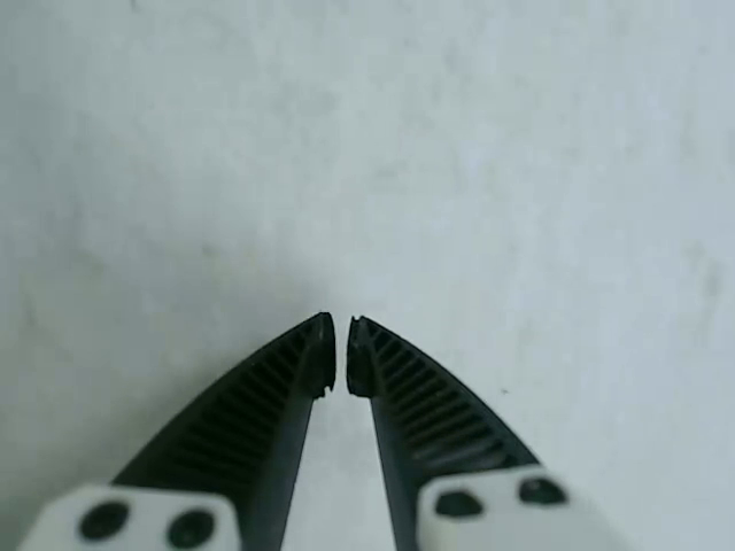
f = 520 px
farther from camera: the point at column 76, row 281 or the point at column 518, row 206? The point at column 518, row 206.
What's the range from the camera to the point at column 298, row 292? 16 cm.
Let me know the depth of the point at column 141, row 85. 15 cm.
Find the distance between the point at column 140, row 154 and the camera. 15 cm.
